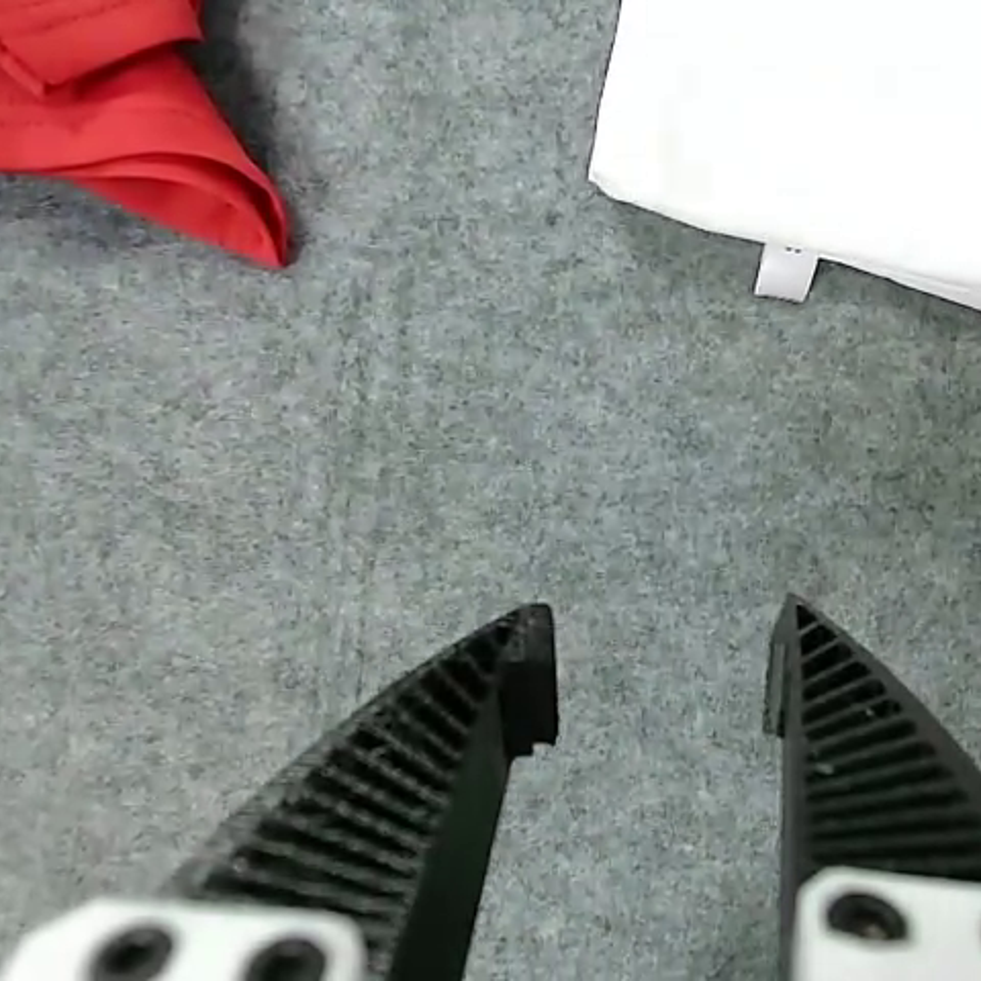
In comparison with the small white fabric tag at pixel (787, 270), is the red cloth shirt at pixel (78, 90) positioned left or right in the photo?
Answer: left
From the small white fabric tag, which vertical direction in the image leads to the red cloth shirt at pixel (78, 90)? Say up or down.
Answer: up
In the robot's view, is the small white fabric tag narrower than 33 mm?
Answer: yes
